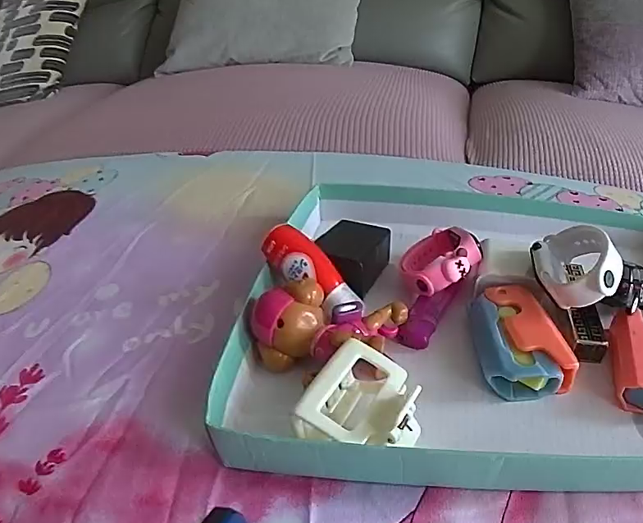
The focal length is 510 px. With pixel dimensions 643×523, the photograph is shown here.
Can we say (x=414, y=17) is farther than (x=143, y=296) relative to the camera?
Yes

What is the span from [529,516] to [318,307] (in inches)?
5.73

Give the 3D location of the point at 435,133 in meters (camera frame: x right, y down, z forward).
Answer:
(0.138, -0.169, 0.629)

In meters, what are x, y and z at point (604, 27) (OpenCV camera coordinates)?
(0.490, -0.477, 0.780)

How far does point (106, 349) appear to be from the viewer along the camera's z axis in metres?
0.30

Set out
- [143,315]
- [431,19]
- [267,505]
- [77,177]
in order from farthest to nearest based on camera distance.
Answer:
1. [431,19]
2. [77,177]
3. [143,315]
4. [267,505]

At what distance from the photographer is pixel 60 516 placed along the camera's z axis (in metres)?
0.20

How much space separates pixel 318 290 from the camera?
261 mm

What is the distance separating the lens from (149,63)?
1.17 meters

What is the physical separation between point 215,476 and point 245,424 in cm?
3.1

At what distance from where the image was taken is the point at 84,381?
273mm

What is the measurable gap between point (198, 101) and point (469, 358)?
0.66m

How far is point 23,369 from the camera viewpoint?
0.29 meters

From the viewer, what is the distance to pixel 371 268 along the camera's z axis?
306 mm

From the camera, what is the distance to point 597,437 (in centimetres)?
20.7

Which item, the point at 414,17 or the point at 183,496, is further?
the point at 414,17

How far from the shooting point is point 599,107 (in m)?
0.73

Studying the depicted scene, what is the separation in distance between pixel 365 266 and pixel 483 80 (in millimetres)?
871

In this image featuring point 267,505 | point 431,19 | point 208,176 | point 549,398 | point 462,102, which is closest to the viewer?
point 267,505

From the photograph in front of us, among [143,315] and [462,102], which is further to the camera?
[462,102]

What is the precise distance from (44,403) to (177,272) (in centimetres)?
13.3

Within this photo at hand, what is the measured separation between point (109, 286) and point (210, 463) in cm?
18.6

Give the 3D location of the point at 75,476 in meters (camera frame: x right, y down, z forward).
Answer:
(-0.130, 0.096, 0.216)
